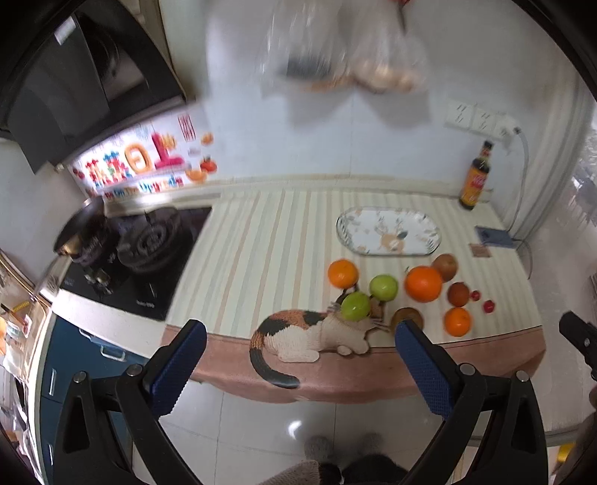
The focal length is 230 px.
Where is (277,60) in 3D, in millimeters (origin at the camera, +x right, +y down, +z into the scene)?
(-41, -351, 304)

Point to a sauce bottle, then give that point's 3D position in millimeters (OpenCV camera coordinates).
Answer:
[476,179], at (523, -220, 505)

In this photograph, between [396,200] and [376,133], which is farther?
[396,200]

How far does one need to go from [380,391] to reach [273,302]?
27.8cm

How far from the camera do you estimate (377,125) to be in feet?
1.670

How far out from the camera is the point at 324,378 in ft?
1.176

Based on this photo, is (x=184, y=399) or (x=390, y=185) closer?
(x=390, y=185)

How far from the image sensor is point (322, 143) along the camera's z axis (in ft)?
1.875

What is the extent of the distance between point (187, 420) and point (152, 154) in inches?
50.25

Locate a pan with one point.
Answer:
(80,228)

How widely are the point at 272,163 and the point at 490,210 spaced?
29.82 inches

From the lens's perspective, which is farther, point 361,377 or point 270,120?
point 270,120

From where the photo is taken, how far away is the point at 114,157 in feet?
1.955

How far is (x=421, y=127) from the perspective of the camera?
48.5 centimetres

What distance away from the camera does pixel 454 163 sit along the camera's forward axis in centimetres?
54.6

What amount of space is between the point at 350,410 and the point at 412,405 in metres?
0.328

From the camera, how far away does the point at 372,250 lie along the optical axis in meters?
0.514

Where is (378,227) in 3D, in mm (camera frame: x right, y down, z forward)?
(201, -68, 562)

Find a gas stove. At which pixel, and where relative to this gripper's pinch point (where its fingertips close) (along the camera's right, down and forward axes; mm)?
(149, 243), offset (-456, -67, 456)

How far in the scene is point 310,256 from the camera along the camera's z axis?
1.746ft

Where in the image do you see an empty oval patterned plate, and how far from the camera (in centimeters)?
(388, 231), 54.9 centimeters
